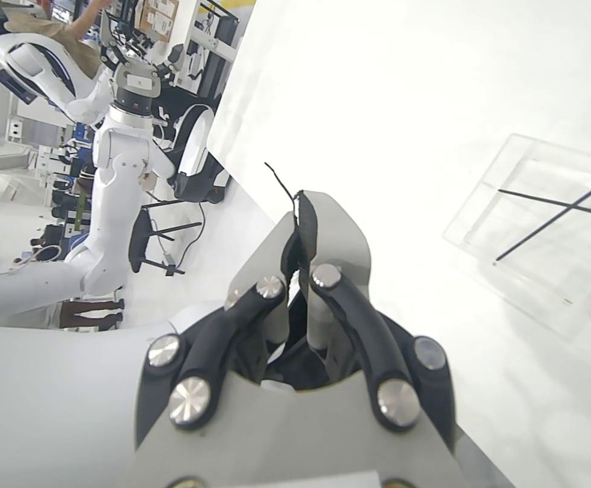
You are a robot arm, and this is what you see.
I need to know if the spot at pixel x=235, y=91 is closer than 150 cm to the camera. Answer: yes
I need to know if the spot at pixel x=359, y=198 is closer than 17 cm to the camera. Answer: no
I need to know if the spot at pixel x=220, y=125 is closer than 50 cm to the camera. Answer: no
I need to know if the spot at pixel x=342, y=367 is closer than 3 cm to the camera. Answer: no
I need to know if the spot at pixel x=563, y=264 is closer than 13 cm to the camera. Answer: no
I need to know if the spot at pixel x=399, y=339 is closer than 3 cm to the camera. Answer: no
